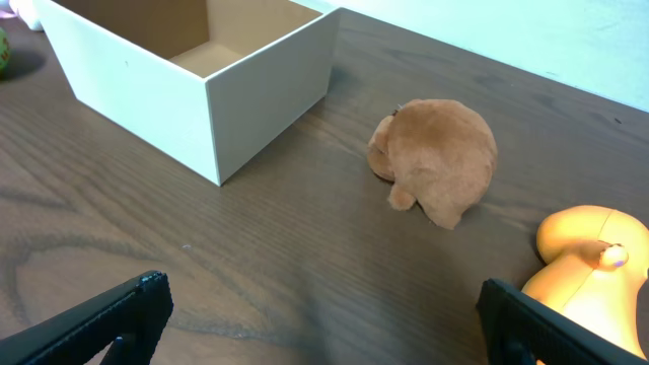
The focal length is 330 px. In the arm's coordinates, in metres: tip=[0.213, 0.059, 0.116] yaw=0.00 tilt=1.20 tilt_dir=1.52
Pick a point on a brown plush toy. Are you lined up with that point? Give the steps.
Brown plush toy: at (433, 152)
Spot straight below the gripper: below the picture
Error right in the picture ~ 0.091 m
Error up in the picture ~ 0.146 m
Picture right, in the arm's axes = (cos(yaw), sin(yaw)) = (cos(0.00), sin(0.00)) = (1.000, 0.000)
Picture up, in the arm's axes = (-sin(yaw), cos(yaw)) = (0.000, 1.000)
Move = error right * picture right + error up * picture up = 0.091 * (1.000, 0.000) + 0.146 * (0.000, 1.000) = (0.091, 0.146) m
New position = tip + move = (0.213, 0.059) + (0.091, 0.146) = (0.304, 0.205) m
Length of the move = sqrt(0.091**2 + 0.146**2) = 0.172 m
Lined up (within 0.02 m)? 0.172 >= 0.02, so no
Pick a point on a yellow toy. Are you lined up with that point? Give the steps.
Yellow toy: at (598, 289)
Spot straight below the gripper: below the picture
Error right in the picture ~ 0.172 m
Error up in the picture ~ 0.047 m
Picture right, in the arm's axes = (cos(yaw), sin(yaw)) = (cos(0.00), sin(0.00)) = (1.000, 0.000)
Picture up, in the arm's axes = (-sin(yaw), cos(yaw)) = (0.000, 1.000)
Move = error right * picture right + error up * picture up = 0.172 * (1.000, 0.000) + 0.047 * (0.000, 1.000) = (0.172, 0.047) m
New position = tip + move = (0.213, 0.059) + (0.172, 0.047) = (0.385, 0.106) m
Length of the move = sqrt(0.172**2 + 0.047**2) = 0.178 m
Lined up (within 0.02 m)? 0.178 >= 0.02, so no
